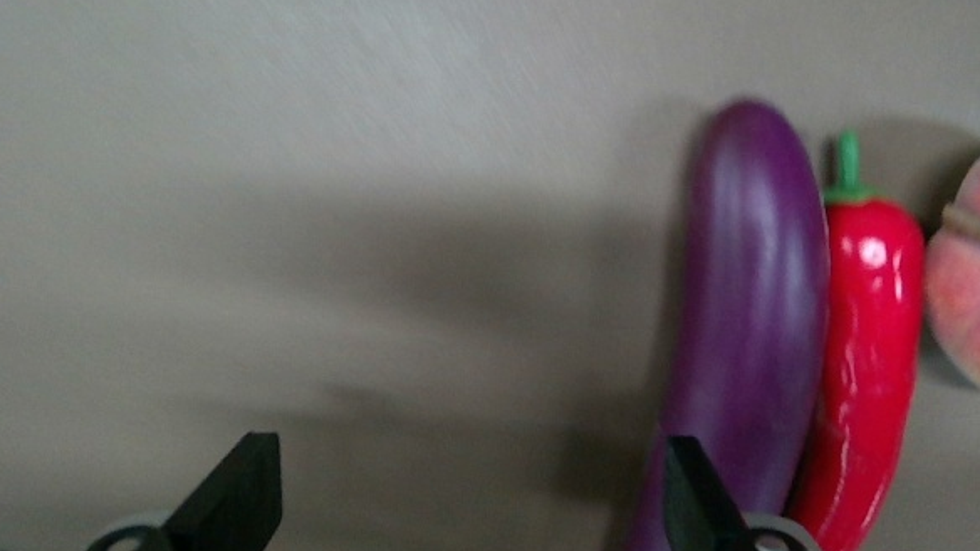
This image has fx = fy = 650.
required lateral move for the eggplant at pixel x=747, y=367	right
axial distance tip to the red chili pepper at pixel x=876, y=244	25 mm
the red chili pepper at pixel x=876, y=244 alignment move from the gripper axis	right 114 mm; up 48 mm
